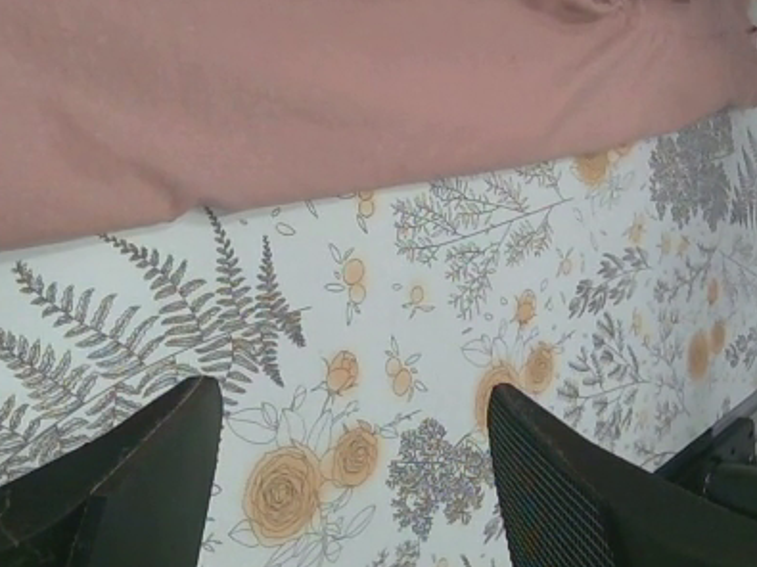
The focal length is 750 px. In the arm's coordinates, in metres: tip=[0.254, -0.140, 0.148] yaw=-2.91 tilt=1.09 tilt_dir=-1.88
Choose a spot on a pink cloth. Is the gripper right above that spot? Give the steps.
Pink cloth: at (87, 37)
Spot straight below the gripper: (67, 354)
Offset right in the image ≈ 0.005 m
Offset up in the image ≈ 0.103 m
Image right, in the arm's axes = (cos(yaw), sin(yaw)) = (cos(-2.91), sin(-2.91)) = (-0.973, -0.230)
Image up, in the arm's axes = (-sin(yaw), cos(yaw)) = (0.230, -0.973)
Move = offset right × image right + offset up × image up = 0.005 × (-0.973, -0.230) + 0.103 × (0.230, -0.973) = (0.019, -0.101) m
New position = tip + move = (0.254, -0.140) + (0.019, -0.101) = (0.273, -0.241) m
Distance to move = √(0.019² + (-0.101)²) = 0.103 m
Lined up (within 0.02 m)? 0.103 ≥ 0.02, so no
